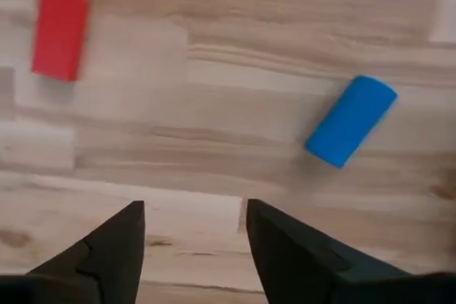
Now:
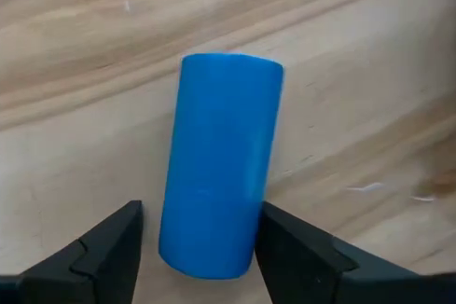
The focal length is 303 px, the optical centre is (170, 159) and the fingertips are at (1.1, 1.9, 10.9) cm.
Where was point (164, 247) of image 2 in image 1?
[310, 141]
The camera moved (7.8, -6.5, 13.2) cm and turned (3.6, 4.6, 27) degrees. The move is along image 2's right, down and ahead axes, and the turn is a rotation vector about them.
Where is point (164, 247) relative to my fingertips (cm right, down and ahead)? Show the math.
Same point in image 1: (310, 141)
Lens distortion: small
With the camera's turn undone = (310, 141) rotated by (-3.6, -4.6, -27) degrees = (263, 106)
Parallax in y = 106 − 247 = -141 px
Pixels from centre = 106 − 159 = -53 px
Depth = (focal length × move down − pixels from centre × move ahead) ÷ parallax = (303 × (-6.5) − (-53) × 13.2) ÷ (-141) = (-1969.5 − (-699.6)) ÷ (-141) = -1269.9 ÷ (-141) = 9.0 cm
Right of the camera = (x − centre x) × depth ÷ focal length = (164 − 170) × 9.0 ÷ 303 = -0.2 cm
Down from the camera = (y − centre y) × depth ÷ focal length = (247 − 159) × 9.0 ÷ 303 = 2.6 cm
Offset = (right, down, depth) − fingertips = (-0.2, 2.6, 9.0) − (1.1, 1.9, 10.9) = (-1.3, 0.7, -1.9) cm
Between the fingers? yes
